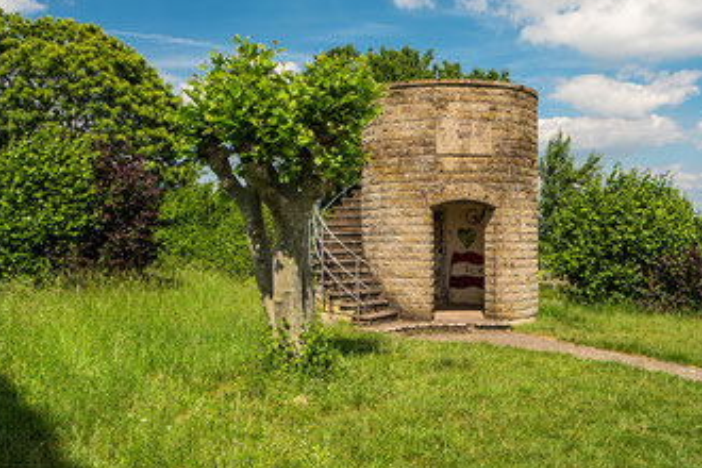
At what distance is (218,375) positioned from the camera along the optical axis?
7.56 meters

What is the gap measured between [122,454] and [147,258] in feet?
29.6

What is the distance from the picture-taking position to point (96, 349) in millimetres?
7614

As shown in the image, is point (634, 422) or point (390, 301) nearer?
point (634, 422)

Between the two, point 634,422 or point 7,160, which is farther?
point 7,160

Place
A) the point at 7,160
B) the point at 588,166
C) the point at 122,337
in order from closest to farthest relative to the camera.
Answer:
the point at 122,337 → the point at 7,160 → the point at 588,166

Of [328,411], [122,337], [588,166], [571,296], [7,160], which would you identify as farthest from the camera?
[588,166]

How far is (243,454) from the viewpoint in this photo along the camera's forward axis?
5.30 meters

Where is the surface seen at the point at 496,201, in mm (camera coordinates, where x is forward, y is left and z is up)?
(13137, -3169, 723)

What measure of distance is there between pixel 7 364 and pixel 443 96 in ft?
30.7

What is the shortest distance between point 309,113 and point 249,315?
442cm

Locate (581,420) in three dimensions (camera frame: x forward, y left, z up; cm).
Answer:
(674, -253, -202)

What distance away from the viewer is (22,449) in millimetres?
5145

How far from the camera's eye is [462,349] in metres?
10.1

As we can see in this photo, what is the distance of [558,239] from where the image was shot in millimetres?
16696

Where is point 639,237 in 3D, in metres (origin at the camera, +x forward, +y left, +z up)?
(15.26, -7.35, -0.08)

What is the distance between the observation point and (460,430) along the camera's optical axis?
6.27 m

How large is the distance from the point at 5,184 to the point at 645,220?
47.2 feet

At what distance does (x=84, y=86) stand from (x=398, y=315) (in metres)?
17.5

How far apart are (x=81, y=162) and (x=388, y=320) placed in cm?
696

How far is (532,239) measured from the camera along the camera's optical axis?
1376cm

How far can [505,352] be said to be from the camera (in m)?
10.2

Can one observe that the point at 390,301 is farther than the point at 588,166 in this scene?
No
